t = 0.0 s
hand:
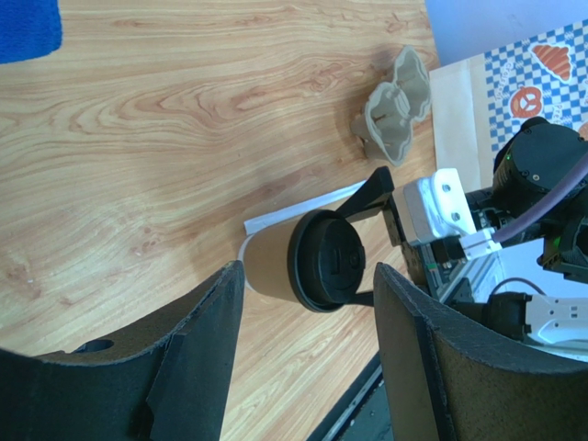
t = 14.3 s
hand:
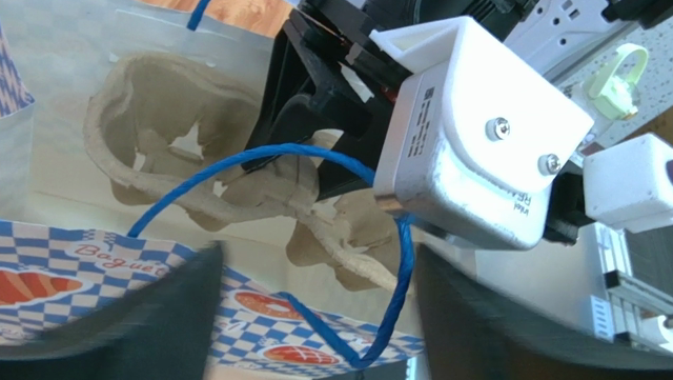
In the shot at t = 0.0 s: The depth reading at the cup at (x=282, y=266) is 32.6 centimeters.
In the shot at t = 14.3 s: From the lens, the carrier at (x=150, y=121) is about 25.0 centimeters away.
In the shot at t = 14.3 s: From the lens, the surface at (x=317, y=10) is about 20.5 centimeters away.
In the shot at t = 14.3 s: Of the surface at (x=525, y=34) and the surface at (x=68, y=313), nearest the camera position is the surface at (x=68, y=313).
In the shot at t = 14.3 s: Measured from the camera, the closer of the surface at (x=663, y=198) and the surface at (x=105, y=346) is the surface at (x=105, y=346).
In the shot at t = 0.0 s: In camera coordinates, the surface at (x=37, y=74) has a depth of 28.4 centimeters.
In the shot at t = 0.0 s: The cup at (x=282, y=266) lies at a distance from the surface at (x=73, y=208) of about 16.1 centimeters.
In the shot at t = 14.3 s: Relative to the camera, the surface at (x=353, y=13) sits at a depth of 17.0 centimeters.
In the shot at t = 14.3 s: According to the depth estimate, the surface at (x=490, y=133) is 10.4 centimeters from the camera.
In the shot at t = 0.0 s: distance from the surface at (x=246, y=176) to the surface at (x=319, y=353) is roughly 21.9 centimeters
